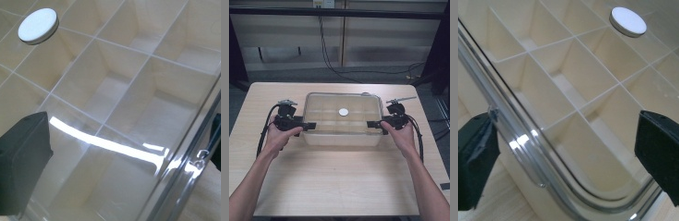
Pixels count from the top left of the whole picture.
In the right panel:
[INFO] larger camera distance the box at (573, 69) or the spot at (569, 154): The box at (573, 69)
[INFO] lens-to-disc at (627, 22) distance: 18.5 cm
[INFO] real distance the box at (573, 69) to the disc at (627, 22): 6.6 cm
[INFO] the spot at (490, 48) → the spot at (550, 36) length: 6.5 cm
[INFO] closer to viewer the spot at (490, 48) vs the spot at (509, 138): The spot at (509, 138)
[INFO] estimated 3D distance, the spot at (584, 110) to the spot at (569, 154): 4.2 cm
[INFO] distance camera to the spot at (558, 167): 8.5 cm
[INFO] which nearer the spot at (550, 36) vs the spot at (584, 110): The spot at (584, 110)
